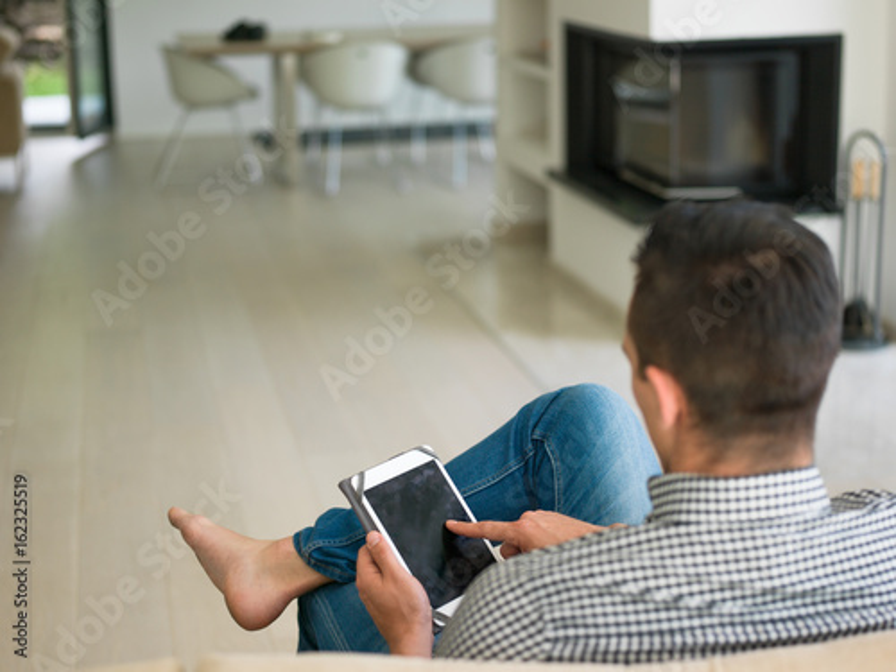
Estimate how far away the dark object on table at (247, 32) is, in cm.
637.1
